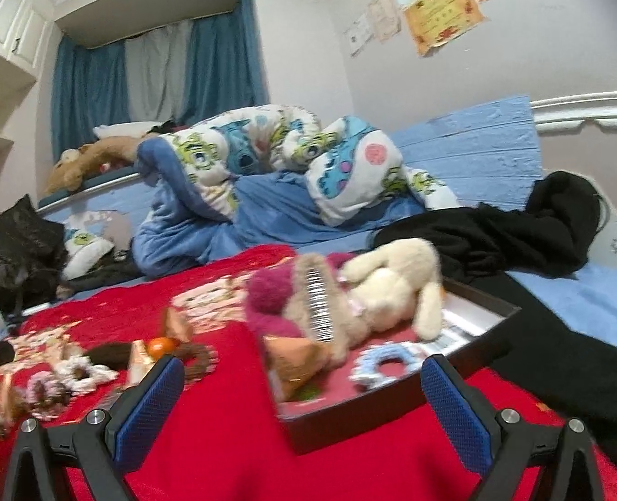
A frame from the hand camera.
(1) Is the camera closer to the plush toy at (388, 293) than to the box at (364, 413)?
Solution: Nope.
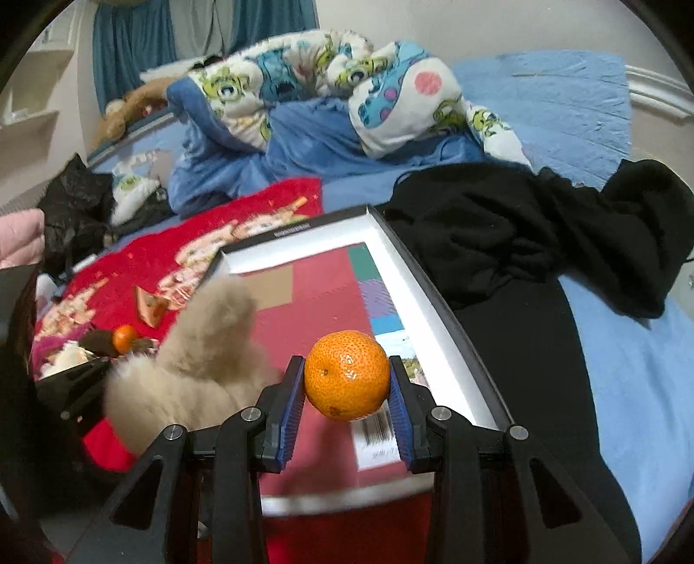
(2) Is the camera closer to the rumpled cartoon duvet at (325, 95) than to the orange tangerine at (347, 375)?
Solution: Nope.
